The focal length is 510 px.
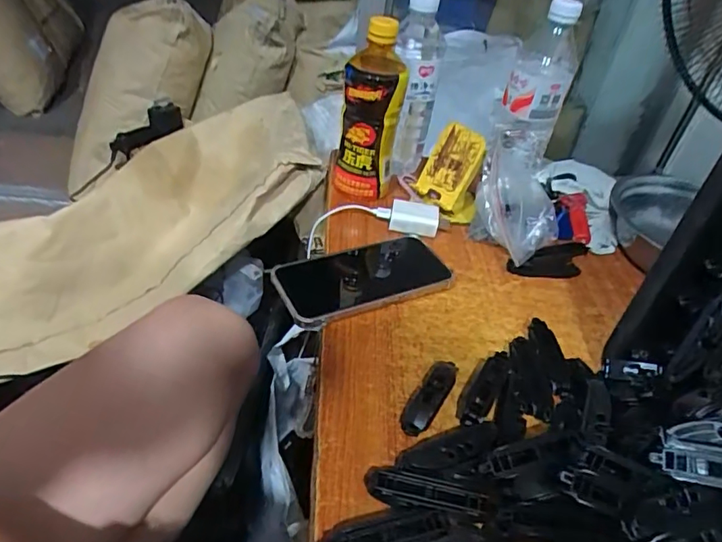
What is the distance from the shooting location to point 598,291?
1.768ft

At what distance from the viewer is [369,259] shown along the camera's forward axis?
0.666 m

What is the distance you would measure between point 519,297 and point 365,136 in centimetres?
24.2

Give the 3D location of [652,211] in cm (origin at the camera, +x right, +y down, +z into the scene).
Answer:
(35.8, -7.3, 63.6)

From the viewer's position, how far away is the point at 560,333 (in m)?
0.481

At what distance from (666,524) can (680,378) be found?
110 millimetres

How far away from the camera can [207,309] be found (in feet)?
1.325

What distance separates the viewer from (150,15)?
1.303 metres

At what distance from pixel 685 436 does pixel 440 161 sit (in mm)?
388

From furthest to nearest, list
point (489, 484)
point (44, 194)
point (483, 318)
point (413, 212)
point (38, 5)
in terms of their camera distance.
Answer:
point (38, 5)
point (44, 194)
point (413, 212)
point (483, 318)
point (489, 484)

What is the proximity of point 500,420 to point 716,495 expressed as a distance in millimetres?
132

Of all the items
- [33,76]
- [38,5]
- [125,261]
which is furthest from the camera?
[38,5]

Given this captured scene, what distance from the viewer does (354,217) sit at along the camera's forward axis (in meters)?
0.607

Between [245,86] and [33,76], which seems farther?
[33,76]

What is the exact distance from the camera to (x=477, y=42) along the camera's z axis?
106.3 centimetres

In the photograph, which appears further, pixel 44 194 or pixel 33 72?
pixel 33 72

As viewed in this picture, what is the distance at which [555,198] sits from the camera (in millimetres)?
601

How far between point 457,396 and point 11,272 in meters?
0.670

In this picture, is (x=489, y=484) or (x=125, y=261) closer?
(x=489, y=484)

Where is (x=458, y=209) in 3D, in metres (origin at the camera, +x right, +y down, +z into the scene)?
(0.117, -0.074, 0.617)

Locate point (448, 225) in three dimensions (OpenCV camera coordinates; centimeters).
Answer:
(10.3, -5.3, 60.5)

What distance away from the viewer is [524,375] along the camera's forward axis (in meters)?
0.419

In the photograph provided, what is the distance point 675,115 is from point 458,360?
1.238 m
